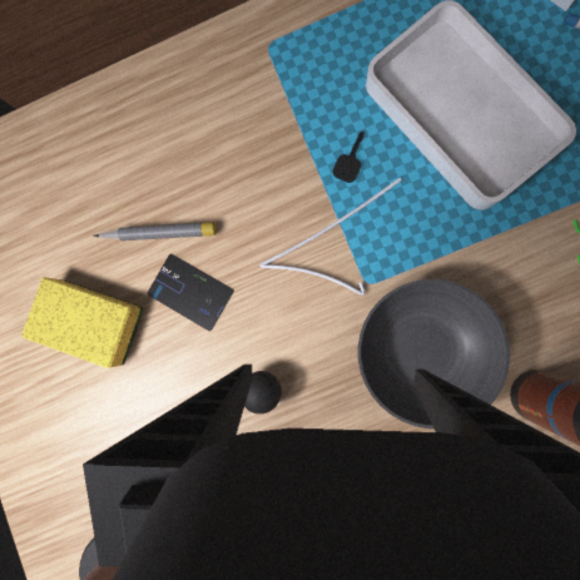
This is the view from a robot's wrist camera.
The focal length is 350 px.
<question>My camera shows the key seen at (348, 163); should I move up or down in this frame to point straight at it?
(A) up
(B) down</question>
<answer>(A)</answer>
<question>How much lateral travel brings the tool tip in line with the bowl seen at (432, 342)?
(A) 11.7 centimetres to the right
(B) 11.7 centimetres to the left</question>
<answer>(A)</answer>
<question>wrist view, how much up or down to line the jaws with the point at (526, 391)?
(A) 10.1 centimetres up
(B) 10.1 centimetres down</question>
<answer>(B)</answer>
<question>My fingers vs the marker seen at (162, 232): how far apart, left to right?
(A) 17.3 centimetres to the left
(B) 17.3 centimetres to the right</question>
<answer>(A)</answer>
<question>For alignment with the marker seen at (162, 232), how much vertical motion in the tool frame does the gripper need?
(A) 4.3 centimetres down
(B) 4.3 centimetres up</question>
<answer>(B)</answer>
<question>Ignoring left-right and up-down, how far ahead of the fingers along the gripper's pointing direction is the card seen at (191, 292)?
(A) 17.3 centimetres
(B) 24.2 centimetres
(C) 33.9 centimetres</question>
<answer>(B)</answer>
